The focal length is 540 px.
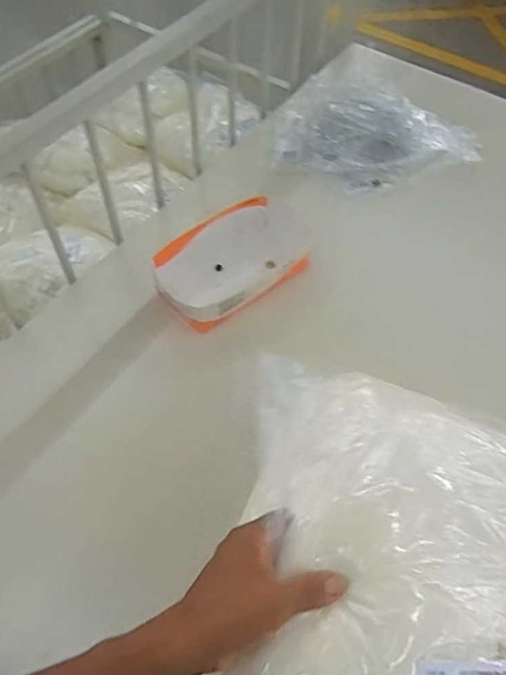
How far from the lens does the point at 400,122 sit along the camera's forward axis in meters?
0.931

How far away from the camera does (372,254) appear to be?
2.730 feet

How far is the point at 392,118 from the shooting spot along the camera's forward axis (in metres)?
0.938

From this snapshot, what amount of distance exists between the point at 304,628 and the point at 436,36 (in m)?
2.286

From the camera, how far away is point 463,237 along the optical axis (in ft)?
2.704

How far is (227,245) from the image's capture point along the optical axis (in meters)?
0.776

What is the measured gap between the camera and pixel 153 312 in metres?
0.722

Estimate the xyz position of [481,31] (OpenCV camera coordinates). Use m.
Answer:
(0.872, -1.169, 2.076)

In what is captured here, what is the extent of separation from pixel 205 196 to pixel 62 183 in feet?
1.723

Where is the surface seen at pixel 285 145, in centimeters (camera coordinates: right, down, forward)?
(5.5, -32.0, 89.9)

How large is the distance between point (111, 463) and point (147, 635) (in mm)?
312

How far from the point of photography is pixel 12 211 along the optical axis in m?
1.205

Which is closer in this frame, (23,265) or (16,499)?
(16,499)

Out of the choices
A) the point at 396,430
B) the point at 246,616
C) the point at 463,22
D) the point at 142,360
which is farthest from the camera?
the point at 463,22

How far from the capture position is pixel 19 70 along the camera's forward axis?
51.22 inches

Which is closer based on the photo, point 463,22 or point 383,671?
point 383,671

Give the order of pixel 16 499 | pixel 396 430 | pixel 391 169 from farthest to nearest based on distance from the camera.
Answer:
pixel 391 169
pixel 16 499
pixel 396 430

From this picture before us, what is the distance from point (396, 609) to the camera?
0.388 metres

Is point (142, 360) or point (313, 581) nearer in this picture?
point (313, 581)

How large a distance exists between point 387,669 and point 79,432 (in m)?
0.429

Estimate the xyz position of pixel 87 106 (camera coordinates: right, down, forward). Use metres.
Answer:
(-0.200, -0.279, 0.649)

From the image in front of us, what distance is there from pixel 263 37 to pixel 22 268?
61.8cm

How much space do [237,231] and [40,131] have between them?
292 millimetres
